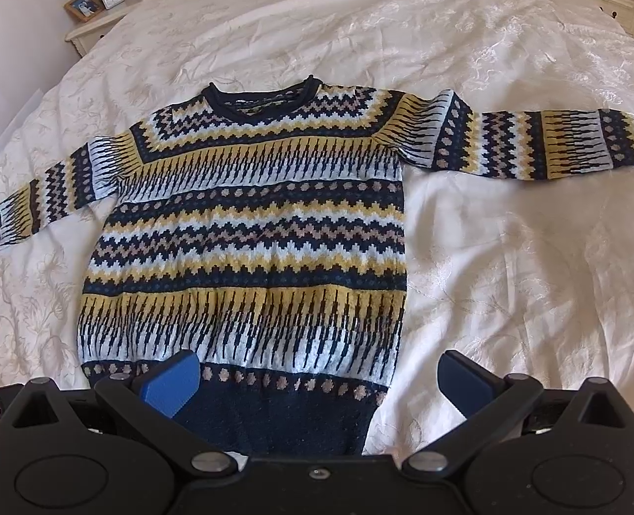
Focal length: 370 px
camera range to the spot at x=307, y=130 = 19 inches
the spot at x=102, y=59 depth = 31 inches
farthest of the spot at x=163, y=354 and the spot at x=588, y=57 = The spot at x=588, y=57
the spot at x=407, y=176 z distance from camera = 17 inches
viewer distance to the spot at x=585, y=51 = 22 inches
